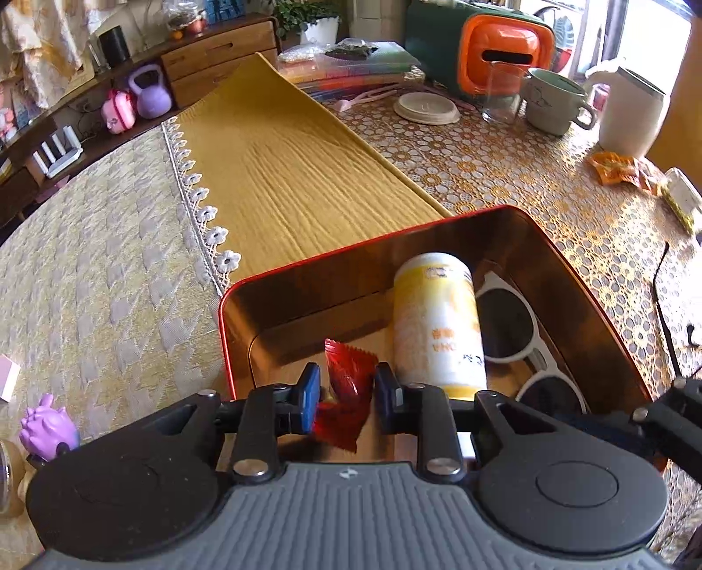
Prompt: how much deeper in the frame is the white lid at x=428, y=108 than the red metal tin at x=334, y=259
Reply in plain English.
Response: About 19.6 centimeters.

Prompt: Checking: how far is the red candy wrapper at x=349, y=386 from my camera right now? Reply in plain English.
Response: Depth: 14.6 centimeters.

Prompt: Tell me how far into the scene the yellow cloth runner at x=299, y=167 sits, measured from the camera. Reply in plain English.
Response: Looks like 30.4 centimeters.

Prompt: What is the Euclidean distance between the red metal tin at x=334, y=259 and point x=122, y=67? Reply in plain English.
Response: ~162.6 centimeters

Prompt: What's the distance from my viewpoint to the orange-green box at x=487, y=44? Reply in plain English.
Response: It's 29.7 centimeters away.

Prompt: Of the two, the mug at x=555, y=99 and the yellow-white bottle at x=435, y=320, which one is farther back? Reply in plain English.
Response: The farther one is the mug.

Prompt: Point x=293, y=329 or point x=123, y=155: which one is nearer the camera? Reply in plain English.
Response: It's point x=293, y=329.

